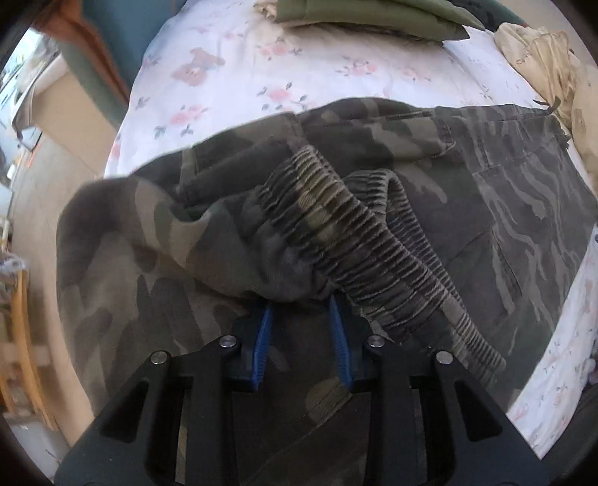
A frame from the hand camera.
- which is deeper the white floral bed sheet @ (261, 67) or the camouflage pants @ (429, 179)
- The white floral bed sheet
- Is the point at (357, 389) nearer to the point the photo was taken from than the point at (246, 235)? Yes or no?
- Yes
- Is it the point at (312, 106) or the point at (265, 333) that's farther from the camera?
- The point at (312, 106)
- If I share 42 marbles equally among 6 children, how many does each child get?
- Each child gets 7 marbles.
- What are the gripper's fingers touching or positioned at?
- The camouflage garment, near its waistband
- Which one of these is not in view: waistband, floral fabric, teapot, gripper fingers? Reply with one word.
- Teapot
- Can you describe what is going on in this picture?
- A dark camouflage garment with a ribbed elastic waistband lies bunched up on a white sheet with a floral print. Two black gripper fingers with blue inner pads reach in from the bottom of the view. Other folded or crumpled fabrics sit near the top, and part of the floor shows on the left.
